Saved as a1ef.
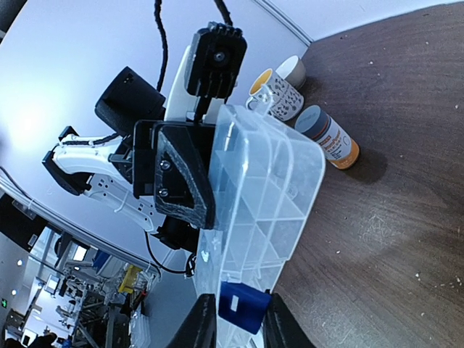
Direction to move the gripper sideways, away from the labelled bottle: left.
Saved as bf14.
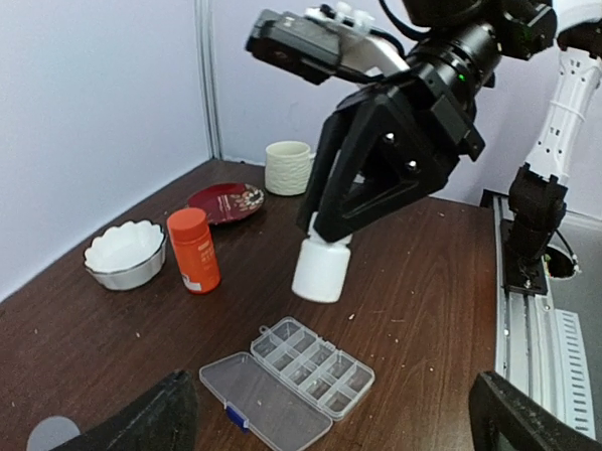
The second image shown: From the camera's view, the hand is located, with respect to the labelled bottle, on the right.
